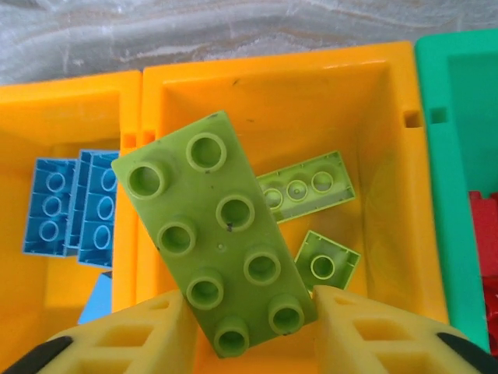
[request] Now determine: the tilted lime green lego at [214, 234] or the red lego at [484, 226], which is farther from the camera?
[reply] red lego
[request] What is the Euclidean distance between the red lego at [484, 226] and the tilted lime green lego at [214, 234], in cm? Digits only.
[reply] 14.3
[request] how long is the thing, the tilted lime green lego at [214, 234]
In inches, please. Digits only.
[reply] 2.5
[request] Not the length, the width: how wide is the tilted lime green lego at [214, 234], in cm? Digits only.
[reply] 3.1
